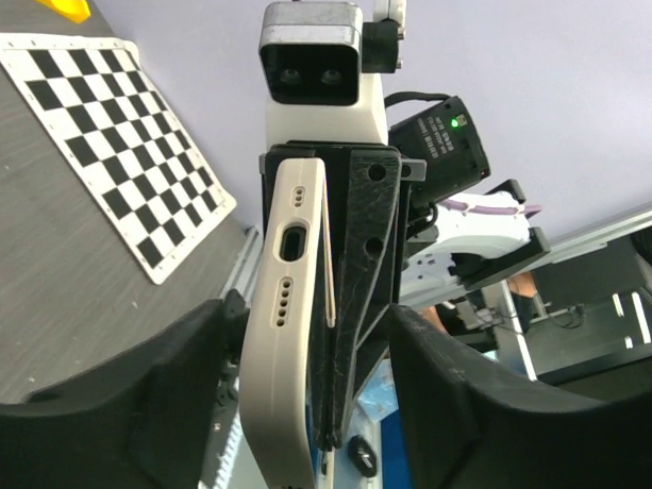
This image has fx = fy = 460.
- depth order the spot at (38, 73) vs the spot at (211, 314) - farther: spot at (38, 73)
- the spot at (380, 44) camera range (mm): 195
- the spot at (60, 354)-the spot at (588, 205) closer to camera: spot at (60, 354)
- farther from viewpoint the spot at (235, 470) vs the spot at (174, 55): spot at (174, 55)
